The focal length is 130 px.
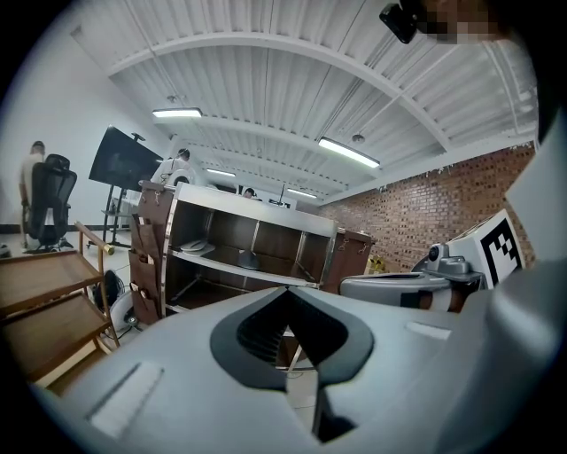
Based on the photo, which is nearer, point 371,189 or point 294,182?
point 371,189

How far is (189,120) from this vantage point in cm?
214.6

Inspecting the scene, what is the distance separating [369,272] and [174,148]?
5596mm

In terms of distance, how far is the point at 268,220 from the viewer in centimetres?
53.7

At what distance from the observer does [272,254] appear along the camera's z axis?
96.4 cm

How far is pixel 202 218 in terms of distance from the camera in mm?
838

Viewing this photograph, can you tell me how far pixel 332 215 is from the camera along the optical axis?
4710mm

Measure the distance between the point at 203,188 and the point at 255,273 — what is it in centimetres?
42.9

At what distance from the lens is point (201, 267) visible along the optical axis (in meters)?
0.884

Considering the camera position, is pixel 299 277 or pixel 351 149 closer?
pixel 299 277

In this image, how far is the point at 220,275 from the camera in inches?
35.67

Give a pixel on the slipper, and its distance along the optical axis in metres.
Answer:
(193, 246), 0.573 metres

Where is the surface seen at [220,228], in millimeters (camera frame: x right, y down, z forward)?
(-463, 28, 918)

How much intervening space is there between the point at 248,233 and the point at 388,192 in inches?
114.48

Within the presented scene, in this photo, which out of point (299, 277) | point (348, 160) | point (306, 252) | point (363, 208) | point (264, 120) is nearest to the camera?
point (299, 277)

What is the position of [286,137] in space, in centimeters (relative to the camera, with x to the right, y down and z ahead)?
(5.9, -172.5, 237.6)

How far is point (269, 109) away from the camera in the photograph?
6.060ft

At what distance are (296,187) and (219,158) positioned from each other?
2977 mm
